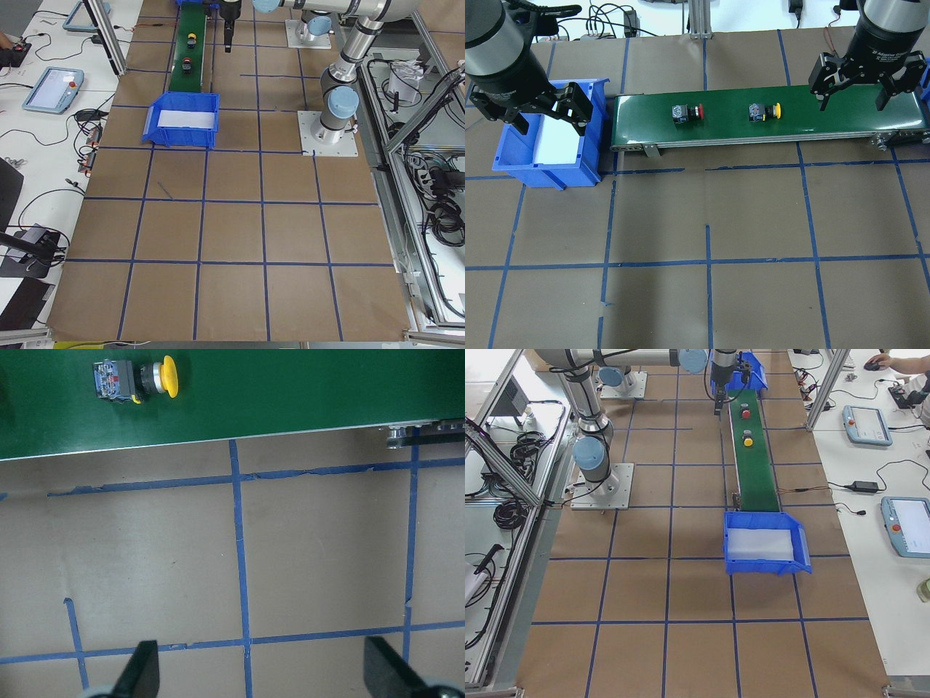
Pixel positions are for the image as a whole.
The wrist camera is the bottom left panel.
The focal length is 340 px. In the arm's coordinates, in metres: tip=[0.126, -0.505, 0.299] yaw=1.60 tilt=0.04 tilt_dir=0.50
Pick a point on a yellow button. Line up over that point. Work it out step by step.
Yellow button: at (134, 379)
Going straight down, the gripper lands at: (238, 533)
Error right in the picture ≈ -0.103 m
Error up in the picture ≈ 0.176 m
Picture right, in the arm's axes = (cos(yaw), sin(yaw)) = (cos(1.60), sin(1.60)) = (-0.029, 1.000)
Picture up, in the arm's axes = (-sin(yaw), cos(yaw)) = (-1.000, -0.029)
Move = error right * picture right + error up * picture up = -0.103 * (-0.029, 1.000) + 0.176 * (-1.000, -0.029) = (-0.173, -0.108) m
Target = tip + move = (0.126, -0.505) + (-0.173, -0.108) = (-0.047, -0.613) m
Distance to move = sqrt((-0.173)^2 + (-0.108)^2) = 0.204 m
Lined up to begin with (within 0.02 m)? 0.204 >= 0.02, so no
